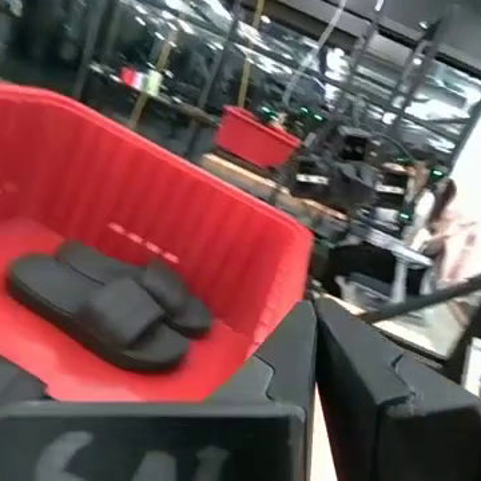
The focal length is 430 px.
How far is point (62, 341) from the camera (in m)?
0.485
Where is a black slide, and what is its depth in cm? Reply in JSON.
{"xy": [110, 314], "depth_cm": 49.8}
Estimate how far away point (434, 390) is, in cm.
6.2
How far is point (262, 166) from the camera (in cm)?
241.0
